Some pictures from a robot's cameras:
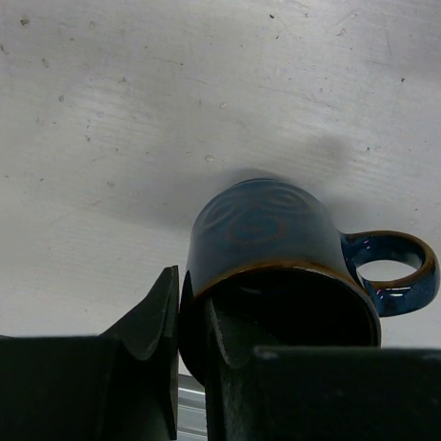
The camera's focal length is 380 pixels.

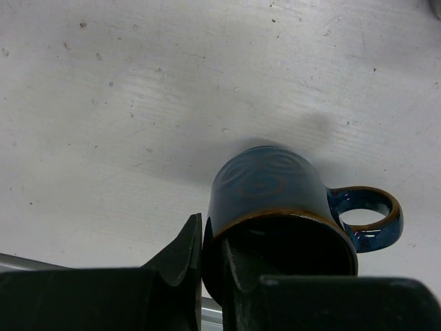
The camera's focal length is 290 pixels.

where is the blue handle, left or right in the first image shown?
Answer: right
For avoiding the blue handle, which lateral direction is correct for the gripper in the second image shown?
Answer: left
